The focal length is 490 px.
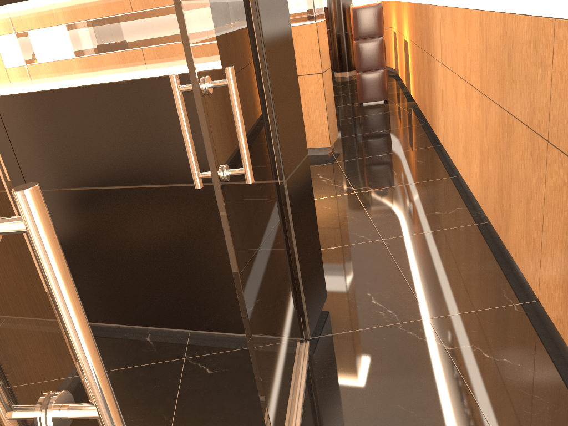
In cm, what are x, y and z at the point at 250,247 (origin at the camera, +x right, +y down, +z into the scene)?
(-11, 11, 160)

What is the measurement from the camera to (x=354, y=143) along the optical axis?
601cm

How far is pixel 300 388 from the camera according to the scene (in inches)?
90.3

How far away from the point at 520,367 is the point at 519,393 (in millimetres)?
168

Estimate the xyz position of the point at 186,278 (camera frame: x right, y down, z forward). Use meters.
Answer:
(-0.53, 0.35, 2.64)

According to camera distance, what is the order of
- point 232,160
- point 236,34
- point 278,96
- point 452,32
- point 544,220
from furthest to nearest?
point 452,32, point 544,220, point 278,96, point 236,34, point 232,160

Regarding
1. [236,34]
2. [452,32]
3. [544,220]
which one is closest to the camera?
[236,34]

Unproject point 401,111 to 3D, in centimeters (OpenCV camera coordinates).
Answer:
(172, -149, 721)

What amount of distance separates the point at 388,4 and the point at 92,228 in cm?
913

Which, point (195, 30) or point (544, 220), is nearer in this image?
point (195, 30)

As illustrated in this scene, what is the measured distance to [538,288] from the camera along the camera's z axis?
8.16 feet

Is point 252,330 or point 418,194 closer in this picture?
point 252,330

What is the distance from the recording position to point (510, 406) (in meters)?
2.04

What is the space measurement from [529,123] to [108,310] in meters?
2.52

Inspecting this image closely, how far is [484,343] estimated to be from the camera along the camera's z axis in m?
2.41

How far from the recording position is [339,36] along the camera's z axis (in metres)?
10.8

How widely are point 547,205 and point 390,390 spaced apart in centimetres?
111

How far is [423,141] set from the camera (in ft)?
18.5

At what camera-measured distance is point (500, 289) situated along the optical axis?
2.80m

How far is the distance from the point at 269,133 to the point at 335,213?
7.00 ft

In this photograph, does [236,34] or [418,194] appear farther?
[418,194]

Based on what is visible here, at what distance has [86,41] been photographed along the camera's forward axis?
2237mm

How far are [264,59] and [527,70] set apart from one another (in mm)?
1297
